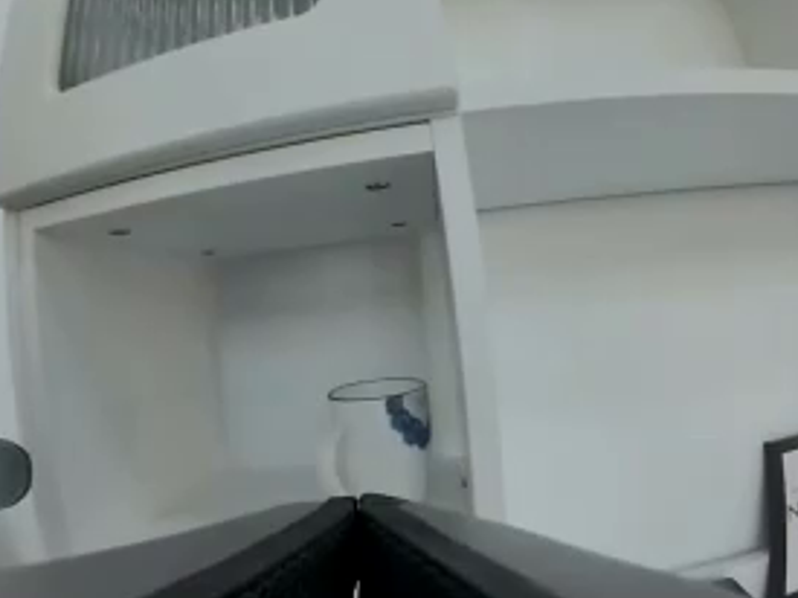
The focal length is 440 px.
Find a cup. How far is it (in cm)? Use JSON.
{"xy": [378, 433], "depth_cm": 29.3}
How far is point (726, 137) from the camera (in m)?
0.239
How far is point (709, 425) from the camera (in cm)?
38.2
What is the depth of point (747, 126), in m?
0.219
